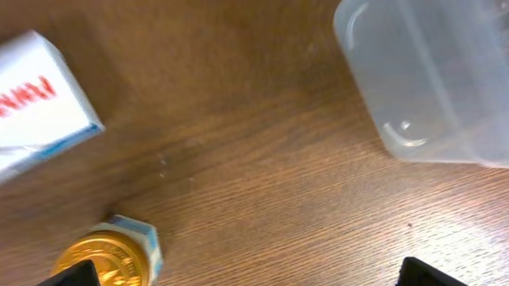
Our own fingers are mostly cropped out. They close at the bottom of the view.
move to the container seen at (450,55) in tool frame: right 140 millimetres, up 49 millimetres, forward 156 millimetres
